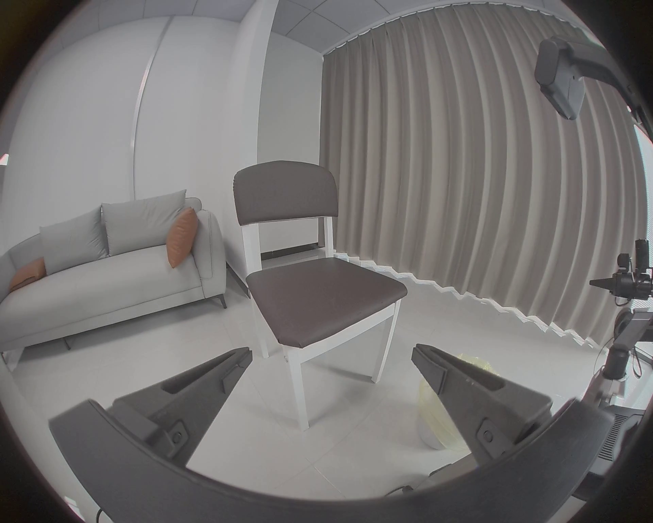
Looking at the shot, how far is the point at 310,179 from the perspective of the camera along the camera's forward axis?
56.4 cm

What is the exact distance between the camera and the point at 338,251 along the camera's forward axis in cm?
216.8

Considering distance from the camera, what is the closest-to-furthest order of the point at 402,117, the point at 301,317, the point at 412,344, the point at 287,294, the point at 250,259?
the point at 301,317 < the point at 287,294 < the point at 250,259 < the point at 412,344 < the point at 402,117

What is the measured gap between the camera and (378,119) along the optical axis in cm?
142.1

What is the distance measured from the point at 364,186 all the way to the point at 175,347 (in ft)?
6.530

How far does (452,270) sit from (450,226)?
359mm

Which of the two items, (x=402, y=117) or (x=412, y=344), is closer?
(x=412, y=344)

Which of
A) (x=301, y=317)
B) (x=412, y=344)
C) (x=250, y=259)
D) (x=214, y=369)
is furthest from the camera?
(x=412, y=344)

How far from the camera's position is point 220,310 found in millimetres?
975

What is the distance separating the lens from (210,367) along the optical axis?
0.063 meters

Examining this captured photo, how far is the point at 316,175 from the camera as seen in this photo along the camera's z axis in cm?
57.2

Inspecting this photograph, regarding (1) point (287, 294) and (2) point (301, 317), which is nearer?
(2) point (301, 317)

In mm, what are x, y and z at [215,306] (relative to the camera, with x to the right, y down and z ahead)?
(-717, 288, 1006)

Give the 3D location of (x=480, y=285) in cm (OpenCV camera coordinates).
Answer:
(121.6, 18.6, 111.7)

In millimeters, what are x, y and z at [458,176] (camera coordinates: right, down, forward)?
(954, -617, 1019)

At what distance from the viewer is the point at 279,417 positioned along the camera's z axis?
45.1 centimetres

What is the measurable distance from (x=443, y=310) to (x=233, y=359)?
1235 millimetres

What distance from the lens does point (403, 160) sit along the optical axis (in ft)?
4.382

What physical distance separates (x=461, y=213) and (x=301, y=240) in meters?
1.677

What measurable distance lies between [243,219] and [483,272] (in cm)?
158.6

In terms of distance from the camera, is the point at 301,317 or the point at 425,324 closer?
the point at 301,317

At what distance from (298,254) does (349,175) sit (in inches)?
42.71

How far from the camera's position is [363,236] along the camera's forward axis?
181.6cm
